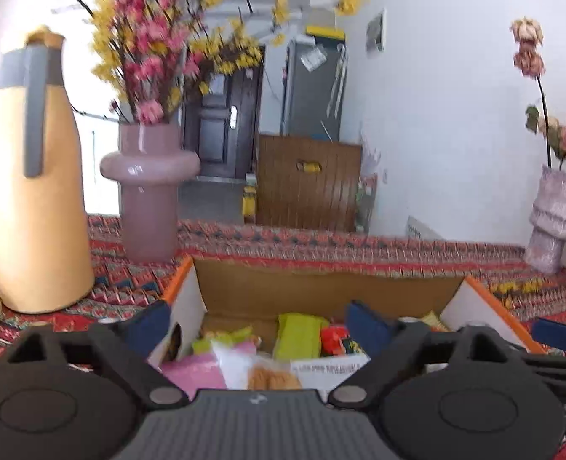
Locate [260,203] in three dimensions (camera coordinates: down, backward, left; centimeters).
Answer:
(-9.9, -116.7, 8.2)

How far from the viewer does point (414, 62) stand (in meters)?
1.461

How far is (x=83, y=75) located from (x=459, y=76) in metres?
2.682

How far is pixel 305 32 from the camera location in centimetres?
272.9

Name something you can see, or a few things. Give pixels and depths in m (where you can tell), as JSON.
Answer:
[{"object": "tall yellow jug", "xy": [30, 198], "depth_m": 0.230}, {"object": "cookie packet", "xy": [271, 378]}, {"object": "open cardboard box", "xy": [326, 287], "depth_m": 0.324}]

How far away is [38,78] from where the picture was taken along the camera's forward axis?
0.181 metres

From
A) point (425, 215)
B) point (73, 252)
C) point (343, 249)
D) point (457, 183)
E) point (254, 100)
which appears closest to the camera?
point (73, 252)

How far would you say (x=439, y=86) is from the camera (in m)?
1.252

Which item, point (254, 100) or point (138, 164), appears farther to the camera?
point (254, 100)

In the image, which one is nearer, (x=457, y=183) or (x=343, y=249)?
(x=343, y=249)

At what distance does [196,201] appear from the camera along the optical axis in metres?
3.479

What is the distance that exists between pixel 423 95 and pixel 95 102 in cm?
242.6

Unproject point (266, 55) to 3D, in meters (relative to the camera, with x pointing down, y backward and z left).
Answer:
(-2.552, -4.107, 0.200)

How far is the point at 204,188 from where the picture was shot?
13.153 feet

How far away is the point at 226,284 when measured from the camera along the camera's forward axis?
0.321m

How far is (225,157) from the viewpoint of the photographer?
4.539m

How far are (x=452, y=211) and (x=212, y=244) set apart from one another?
1078 mm

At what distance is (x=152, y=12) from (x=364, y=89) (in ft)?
7.563
